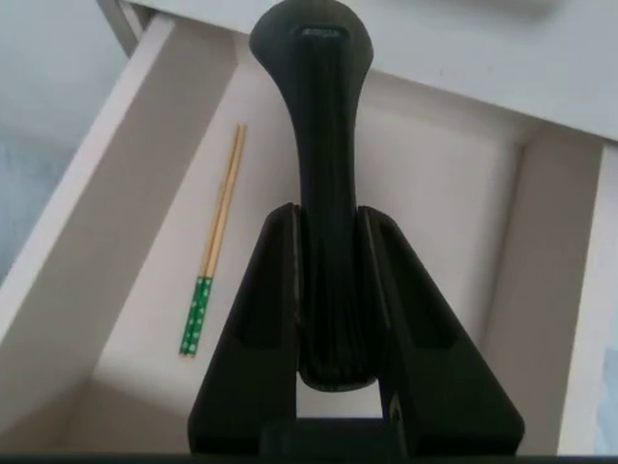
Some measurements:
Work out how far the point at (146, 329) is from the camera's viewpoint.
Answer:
39.1 cm
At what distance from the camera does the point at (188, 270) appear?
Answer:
40.7 cm
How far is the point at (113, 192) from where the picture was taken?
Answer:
31.7 cm
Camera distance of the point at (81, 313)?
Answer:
32.9 cm
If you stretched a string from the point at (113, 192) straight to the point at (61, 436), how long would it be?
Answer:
22.3 cm
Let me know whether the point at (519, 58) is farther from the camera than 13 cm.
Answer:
yes
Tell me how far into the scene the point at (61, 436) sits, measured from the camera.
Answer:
35.9 cm
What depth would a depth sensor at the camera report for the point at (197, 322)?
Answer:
39.1 cm
